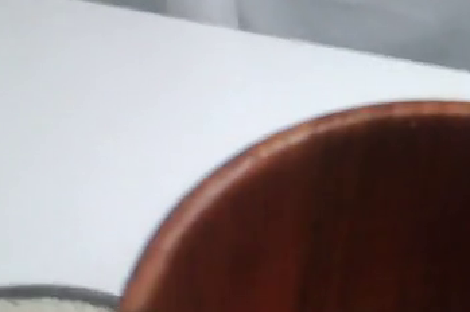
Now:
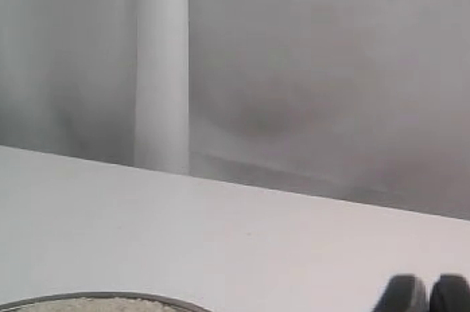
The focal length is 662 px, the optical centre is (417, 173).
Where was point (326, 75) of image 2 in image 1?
out of view
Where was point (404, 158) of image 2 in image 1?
out of view
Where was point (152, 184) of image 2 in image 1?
[173, 43]
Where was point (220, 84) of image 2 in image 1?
out of view
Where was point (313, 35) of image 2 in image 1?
out of view
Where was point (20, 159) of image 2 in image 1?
[19, 6]
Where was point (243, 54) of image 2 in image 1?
out of view
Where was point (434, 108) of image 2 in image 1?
out of view
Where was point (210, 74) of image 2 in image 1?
out of view
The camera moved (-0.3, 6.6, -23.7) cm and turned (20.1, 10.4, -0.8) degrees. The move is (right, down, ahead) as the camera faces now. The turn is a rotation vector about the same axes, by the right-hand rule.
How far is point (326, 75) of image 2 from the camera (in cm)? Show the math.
Same point in image 1: out of view, so can't triangulate
Depth ≈ 84.1 cm
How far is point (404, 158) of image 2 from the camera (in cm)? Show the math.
Same point in image 1: out of view, so can't triangulate
Depth ≈ 85.2 cm
